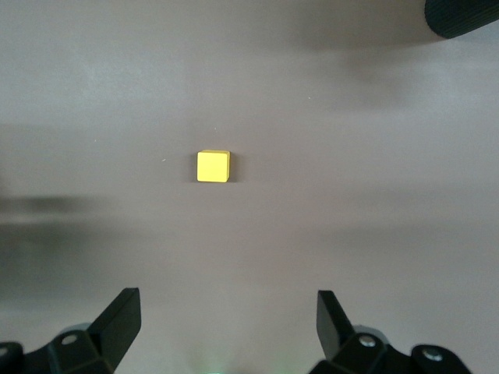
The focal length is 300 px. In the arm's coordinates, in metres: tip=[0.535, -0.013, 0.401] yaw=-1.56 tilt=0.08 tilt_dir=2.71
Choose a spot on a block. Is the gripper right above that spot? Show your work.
Block: pixel (212, 165)
Spot straight below the gripper: (250, 179)
Offset right in the picture ≈ -0.063 m
Offset up in the picture ≈ 0.033 m
Picture right, in the arm's axes = (cos(yaw), sin(yaw)) = (cos(-1.56), sin(-1.56)) = (0.011, -1.000)
Picture up, in the arm's axes = (-sin(yaw), cos(yaw)) = (1.000, 0.011)
Move = offset right × picture right + offset up × picture up = -0.063 × (0.011, -1.000) + 0.033 × (1.000, 0.011) = (0.032, 0.063) m
Target = tip + move = (0.535, -0.013) + (0.032, 0.063) = (0.567, 0.050) m
Distance to move = √(0.032² + 0.063²) = 0.071 m
Lined up (within 0.02 m)? 0.071 ≥ 0.02, so no
